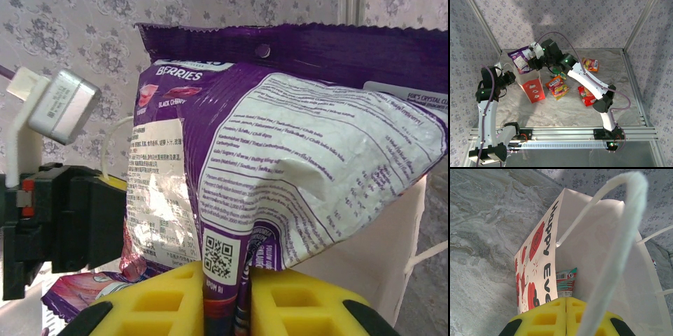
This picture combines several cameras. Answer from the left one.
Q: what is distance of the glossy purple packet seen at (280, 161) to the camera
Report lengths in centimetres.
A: 6.3
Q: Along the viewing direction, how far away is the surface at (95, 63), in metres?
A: 0.428
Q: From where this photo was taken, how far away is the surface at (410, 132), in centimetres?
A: 6.8
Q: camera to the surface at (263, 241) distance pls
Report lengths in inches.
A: 2.8
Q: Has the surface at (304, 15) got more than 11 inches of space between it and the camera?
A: yes
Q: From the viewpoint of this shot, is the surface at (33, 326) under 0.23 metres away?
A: no
